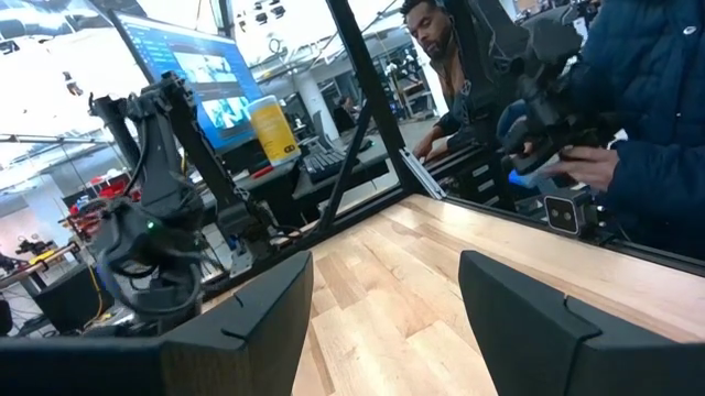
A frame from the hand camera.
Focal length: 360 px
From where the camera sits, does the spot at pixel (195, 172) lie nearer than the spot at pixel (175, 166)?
no
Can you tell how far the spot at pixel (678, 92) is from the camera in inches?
about 15.3 inches
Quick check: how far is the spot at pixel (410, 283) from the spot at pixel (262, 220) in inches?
about 15.5 inches
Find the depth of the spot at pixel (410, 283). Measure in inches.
about 18.9 inches
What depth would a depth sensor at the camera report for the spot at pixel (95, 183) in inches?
about 158.2 inches
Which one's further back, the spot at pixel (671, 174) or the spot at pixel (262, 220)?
the spot at pixel (262, 220)
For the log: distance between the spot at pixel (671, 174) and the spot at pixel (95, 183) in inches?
about 193.7 inches
